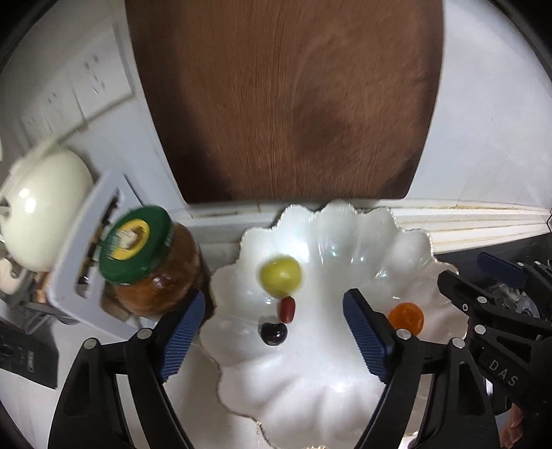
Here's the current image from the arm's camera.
* **sensor-to-pixel 438,233 distance:** 29.3 cm
* **the wooden board at 293,104 z-depth:** 14.9 cm
* **Euclidean distance pixel 284,77 to pixel 174,186:** 19.5 cm
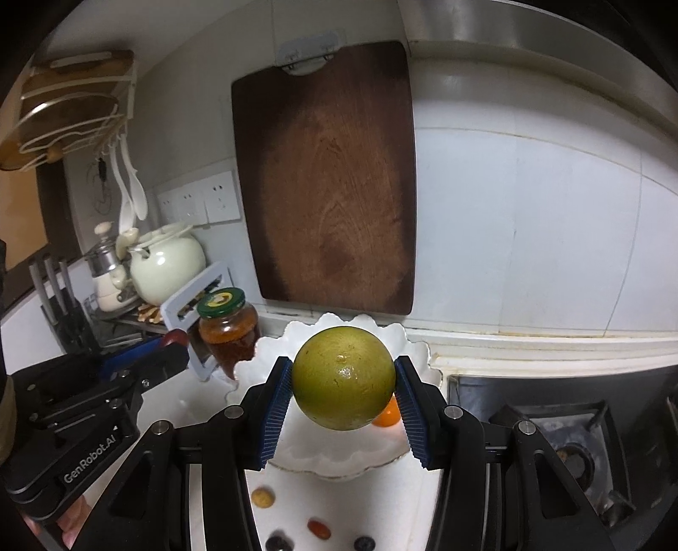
* **sensor-to-pixel 371,70 distance:** 23.4 cm
* **pixel 334,239 z-depth:** 36.5 cm
* **Euclidean distance the large green citrus fruit at 344,378 to pixel 227,415:** 4.5 cm
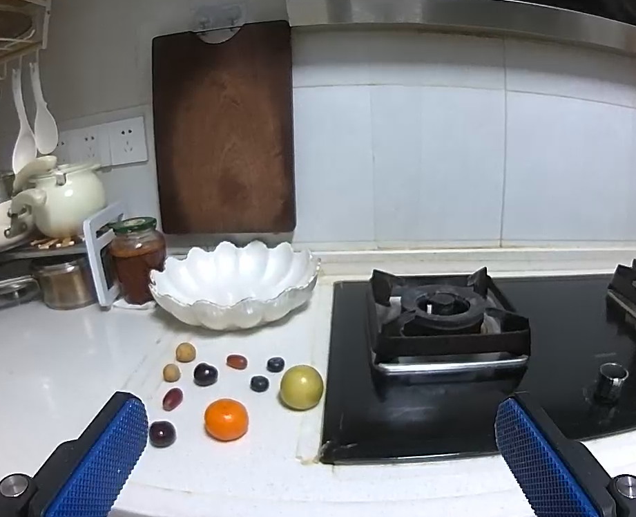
* **sensor-to-yellow-green fruit at 300,387 distance:** 43.3 cm
* **pixel 483,1 z-depth:** 55.0 cm
* **Euclidean distance the mandarin at 226,419 to the yellow-green fruit at 300,387:** 8.6 cm
